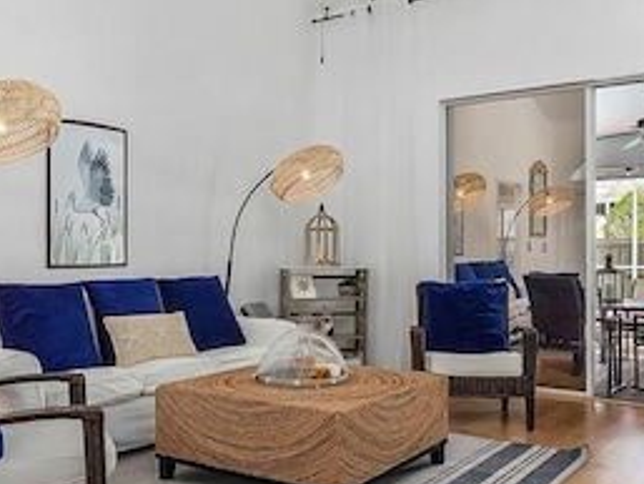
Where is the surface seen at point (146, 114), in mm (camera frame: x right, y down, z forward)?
(-1230, -892, 5372)

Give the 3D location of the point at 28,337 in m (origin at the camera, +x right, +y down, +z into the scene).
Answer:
(-1.59, 0.52, 4.14)

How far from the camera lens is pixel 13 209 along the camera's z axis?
4.58 m

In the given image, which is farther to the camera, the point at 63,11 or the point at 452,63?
the point at 452,63

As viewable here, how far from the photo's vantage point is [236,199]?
6.10 m

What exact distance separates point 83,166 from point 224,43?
168 cm

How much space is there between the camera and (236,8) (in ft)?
20.1

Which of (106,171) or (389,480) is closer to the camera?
(389,480)

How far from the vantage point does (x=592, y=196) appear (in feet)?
18.5

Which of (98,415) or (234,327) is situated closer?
(98,415)

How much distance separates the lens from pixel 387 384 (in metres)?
3.53

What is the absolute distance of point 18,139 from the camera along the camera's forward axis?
12.9 feet

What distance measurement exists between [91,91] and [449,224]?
2964 millimetres

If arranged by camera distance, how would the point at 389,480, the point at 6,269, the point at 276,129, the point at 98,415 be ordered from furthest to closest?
1. the point at 276,129
2. the point at 6,269
3. the point at 389,480
4. the point at 98,415

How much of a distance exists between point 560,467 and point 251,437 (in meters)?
1.62

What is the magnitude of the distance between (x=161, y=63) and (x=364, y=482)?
3505mm

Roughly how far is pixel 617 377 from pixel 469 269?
1407 millimetres

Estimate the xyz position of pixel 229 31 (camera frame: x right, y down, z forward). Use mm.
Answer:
(-731, -1647, 6031)

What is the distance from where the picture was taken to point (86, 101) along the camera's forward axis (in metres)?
4.97

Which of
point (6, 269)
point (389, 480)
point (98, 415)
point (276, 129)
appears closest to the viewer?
point (98, 415)

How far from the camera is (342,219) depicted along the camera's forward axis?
6570 mm

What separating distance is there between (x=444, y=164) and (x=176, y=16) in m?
2.36

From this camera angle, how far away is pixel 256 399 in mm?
3238
